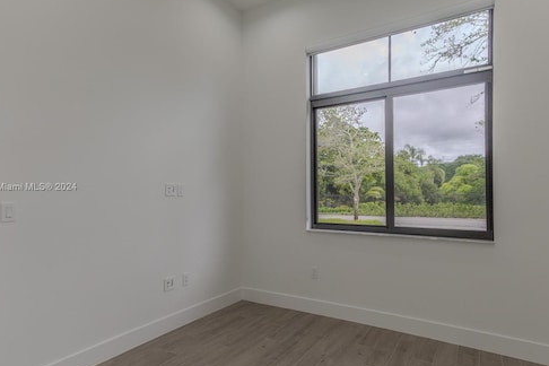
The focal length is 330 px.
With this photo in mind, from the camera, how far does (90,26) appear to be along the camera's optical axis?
2426 millimetres

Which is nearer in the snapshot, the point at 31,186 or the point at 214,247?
the point at 31,186

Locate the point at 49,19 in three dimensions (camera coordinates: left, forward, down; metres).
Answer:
(1.42, 2.20, -1.03)

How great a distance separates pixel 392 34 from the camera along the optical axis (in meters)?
3.01

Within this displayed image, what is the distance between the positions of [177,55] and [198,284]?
2.14m

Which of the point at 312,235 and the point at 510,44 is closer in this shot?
the point at 510,44

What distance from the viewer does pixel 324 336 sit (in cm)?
274

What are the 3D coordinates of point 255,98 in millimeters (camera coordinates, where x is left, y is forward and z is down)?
(198, 3744, -944)

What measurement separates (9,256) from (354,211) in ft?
8.60

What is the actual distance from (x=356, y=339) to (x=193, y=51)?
2987mm

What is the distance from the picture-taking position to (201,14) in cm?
334

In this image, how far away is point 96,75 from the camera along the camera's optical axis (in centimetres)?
245

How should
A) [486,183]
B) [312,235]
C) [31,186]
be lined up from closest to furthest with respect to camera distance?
[31,186]
[486,183]
[312,235]

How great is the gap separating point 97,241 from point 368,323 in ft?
7.67

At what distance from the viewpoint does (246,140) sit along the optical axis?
3798 mm

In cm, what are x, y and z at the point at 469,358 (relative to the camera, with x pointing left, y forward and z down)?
(-142, 230, 128)

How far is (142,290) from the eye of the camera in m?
2.72

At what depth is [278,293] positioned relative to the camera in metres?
3.49

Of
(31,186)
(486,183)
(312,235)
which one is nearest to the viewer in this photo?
(31,186)

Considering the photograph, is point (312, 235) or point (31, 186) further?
point (312, 235)

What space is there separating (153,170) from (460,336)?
282 centimetres

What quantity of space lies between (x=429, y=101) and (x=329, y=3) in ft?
4.60

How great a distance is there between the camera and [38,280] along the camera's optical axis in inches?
83.3
